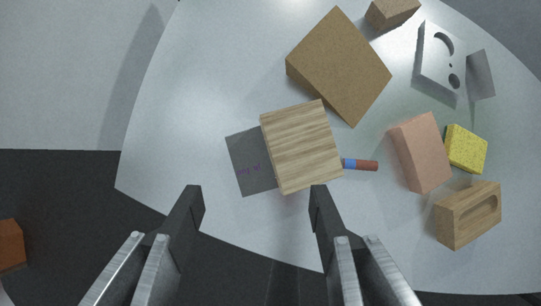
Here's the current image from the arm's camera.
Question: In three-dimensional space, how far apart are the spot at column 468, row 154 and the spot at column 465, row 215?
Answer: 0.091 m

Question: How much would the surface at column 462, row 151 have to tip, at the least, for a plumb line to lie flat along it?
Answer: 90°

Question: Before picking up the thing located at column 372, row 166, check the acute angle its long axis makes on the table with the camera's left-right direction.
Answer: 5°

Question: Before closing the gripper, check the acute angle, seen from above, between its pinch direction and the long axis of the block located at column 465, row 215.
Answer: 15°

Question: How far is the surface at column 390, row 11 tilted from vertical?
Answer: 90°

